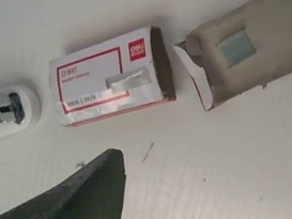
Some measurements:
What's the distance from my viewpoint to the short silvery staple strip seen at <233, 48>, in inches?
8.5 in.

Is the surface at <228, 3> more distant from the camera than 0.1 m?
Yes.

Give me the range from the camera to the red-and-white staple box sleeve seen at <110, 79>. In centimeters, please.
24.1 cm.

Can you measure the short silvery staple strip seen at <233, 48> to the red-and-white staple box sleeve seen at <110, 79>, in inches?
2.6 in.

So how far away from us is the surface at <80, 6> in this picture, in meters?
0.266 m.

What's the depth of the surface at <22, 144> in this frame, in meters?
0.303 m.

